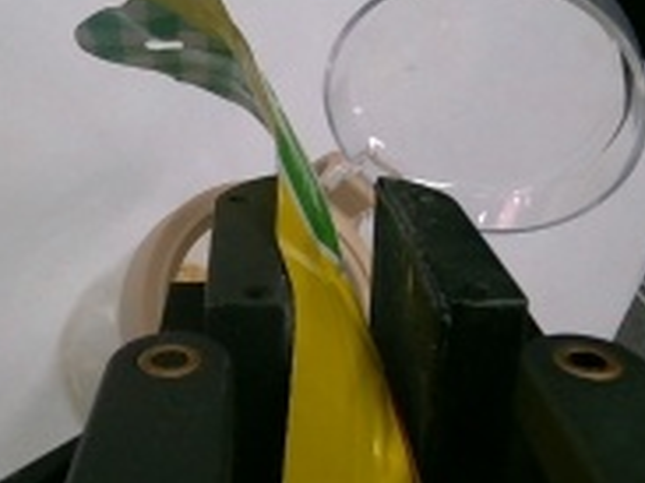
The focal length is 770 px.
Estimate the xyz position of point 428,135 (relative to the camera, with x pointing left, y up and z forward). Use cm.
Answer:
(-2.9, 2.9, 21.4)

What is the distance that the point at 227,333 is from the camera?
0.267 ft

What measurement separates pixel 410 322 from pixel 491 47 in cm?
11.9

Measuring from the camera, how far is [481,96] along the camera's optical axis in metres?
0.202

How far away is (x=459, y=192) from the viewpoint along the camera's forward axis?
21.7 centimetres

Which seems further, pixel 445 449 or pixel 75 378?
pixel 75 378

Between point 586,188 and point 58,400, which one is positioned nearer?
point 586,188

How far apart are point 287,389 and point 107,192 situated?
224 mm

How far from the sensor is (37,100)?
0.935ft

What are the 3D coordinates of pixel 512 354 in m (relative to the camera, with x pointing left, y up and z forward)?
(-0.020, -0.012, 0.081)

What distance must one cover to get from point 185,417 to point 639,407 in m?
0.040

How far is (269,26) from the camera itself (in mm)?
353

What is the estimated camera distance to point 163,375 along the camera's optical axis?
0.071 metres

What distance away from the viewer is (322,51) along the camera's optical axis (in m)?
0.365

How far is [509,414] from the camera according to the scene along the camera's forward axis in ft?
0.271

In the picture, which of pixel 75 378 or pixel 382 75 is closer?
pixel 382 75

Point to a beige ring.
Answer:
(149,273)
